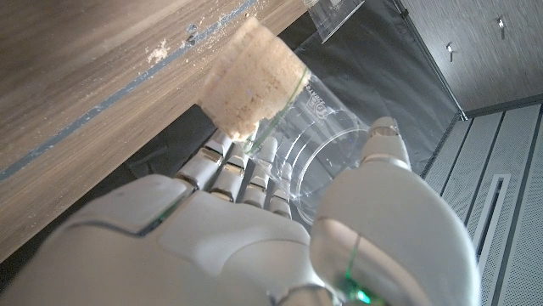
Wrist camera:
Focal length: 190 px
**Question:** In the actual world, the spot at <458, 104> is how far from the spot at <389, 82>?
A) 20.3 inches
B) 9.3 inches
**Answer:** A)

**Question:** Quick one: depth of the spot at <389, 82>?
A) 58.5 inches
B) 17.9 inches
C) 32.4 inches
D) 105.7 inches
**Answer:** C)

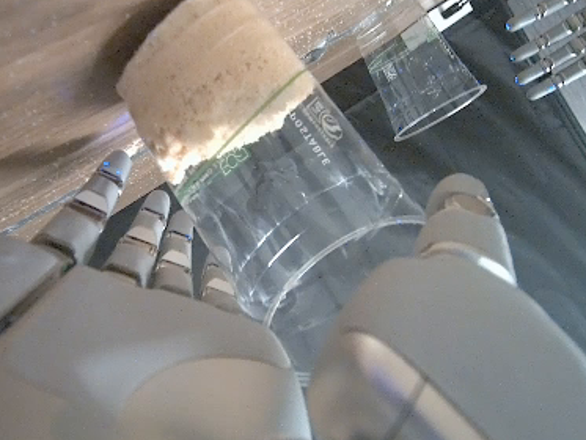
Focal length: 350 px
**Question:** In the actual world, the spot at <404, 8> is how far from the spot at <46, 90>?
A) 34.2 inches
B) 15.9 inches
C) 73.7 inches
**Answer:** B)

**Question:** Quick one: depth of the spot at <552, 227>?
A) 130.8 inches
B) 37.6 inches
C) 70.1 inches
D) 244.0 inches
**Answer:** B)

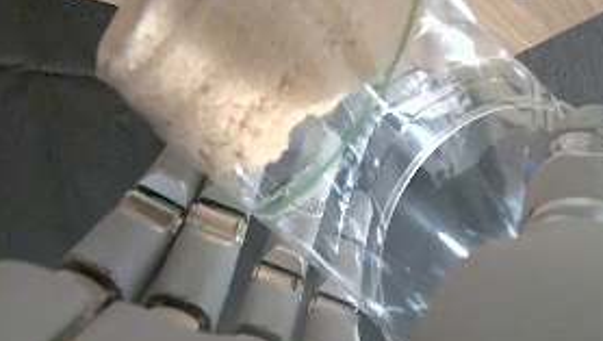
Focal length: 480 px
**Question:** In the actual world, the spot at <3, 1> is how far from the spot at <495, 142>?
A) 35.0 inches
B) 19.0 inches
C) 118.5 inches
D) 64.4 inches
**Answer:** B)

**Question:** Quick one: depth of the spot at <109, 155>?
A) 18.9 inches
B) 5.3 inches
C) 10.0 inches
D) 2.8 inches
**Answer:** A)

